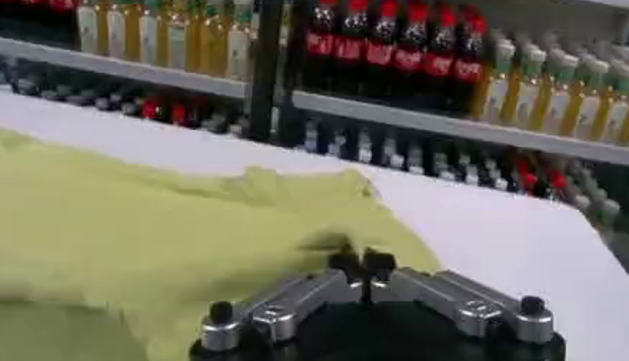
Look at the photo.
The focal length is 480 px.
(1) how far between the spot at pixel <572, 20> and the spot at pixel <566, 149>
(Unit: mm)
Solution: 469 mm
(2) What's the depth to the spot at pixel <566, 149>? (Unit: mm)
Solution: 1089 mm
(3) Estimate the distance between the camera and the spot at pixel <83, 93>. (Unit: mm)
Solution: 1350 mm
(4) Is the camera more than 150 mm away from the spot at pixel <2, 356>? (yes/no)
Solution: yes
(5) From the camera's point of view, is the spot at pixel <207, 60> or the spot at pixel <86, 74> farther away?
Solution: the spot at pixel <86, 74>
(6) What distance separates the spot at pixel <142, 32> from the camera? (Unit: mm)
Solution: 1148 mm
